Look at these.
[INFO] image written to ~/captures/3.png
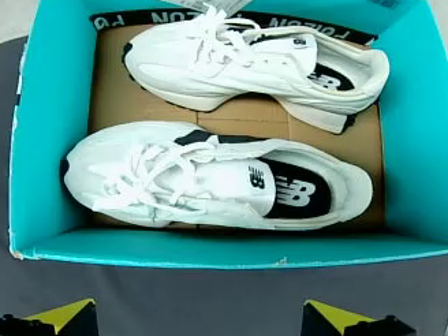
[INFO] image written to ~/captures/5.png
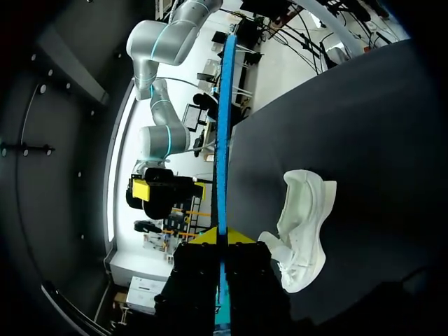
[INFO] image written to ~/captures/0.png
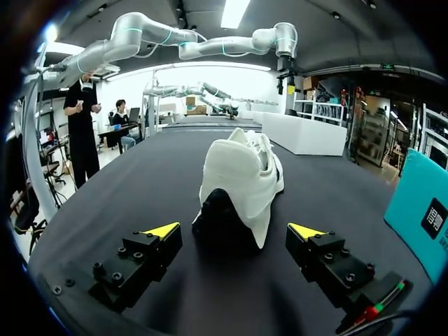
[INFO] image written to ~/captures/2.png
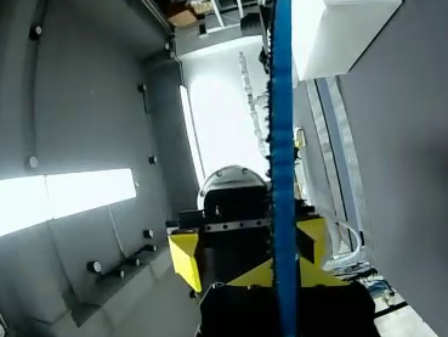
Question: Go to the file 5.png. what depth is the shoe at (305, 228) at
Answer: 8.9 inches

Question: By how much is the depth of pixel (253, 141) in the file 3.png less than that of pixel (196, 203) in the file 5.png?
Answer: 118.7 inches

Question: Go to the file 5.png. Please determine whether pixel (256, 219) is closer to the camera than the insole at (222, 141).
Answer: No

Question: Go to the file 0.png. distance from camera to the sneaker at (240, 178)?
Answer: 4.9 inches

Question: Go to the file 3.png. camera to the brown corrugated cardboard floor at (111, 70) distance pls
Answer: 13.4 inches

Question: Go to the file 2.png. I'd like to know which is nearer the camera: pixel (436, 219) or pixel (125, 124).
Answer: Pixel (436, 219)

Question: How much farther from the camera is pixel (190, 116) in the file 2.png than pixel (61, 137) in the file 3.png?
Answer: 184.7 inches

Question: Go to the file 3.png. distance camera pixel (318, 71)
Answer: 12.5 inches

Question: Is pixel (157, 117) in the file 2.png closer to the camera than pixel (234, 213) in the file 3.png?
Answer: No

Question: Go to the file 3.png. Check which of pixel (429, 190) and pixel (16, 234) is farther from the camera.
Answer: Pixel (429, 190)

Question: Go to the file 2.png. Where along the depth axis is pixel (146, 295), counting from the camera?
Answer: 139.2 inches

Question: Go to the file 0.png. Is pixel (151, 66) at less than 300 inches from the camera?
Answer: Yes

